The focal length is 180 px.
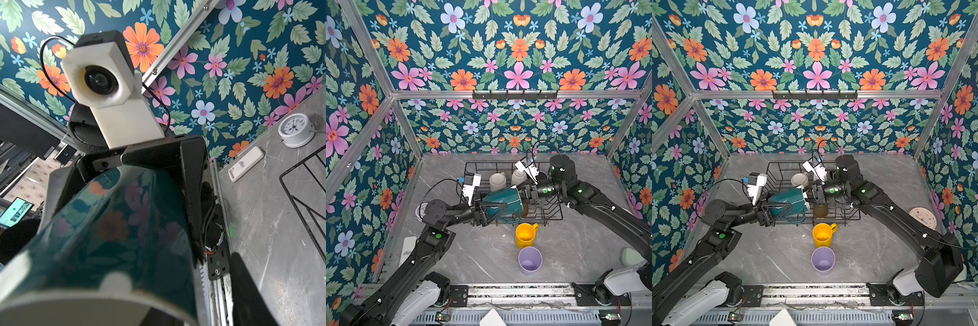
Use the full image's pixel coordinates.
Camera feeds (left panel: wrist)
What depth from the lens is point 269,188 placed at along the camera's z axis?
1.475ft

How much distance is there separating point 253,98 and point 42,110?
720 millimetres

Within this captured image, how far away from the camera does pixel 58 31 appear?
0.57 metres

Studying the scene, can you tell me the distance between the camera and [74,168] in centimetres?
17.2

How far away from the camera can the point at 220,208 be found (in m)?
0.56

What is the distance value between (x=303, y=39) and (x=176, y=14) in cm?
38.7

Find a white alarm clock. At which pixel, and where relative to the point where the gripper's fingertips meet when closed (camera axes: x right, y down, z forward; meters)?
(295, 129), offset (0.333, -0.131, 0.329)

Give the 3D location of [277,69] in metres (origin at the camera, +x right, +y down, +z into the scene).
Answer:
(0.374, -0.287, 0.518)

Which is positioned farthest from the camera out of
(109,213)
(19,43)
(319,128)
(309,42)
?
(19,43)

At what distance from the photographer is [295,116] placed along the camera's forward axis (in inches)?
17.18

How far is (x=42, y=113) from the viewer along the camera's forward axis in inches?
28.59

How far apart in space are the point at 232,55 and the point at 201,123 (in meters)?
0.23

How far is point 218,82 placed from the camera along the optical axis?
57.5 cm

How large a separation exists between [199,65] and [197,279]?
596mm

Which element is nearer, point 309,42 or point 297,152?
point 297,152

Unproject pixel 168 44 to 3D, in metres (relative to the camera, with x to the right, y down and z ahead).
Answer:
(0.021, -0.327, 0.537)

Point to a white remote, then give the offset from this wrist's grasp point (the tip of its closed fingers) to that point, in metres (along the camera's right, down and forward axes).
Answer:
(245,164), offset (0.251, -0.044, 0.461)

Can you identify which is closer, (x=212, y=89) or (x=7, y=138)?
(x=212, y=89)

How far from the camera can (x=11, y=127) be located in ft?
2.77
